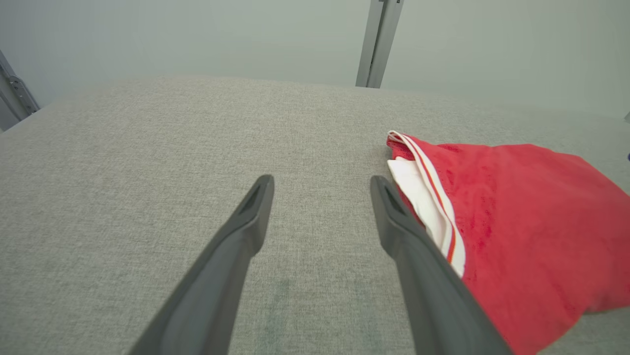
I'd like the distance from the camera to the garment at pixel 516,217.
17 centimetres
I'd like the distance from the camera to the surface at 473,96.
72 centimetres
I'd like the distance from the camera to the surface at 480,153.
22 centimetres
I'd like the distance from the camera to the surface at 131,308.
13 centimetres
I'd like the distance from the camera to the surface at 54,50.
56 centimetres
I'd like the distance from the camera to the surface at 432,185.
18 centimetres
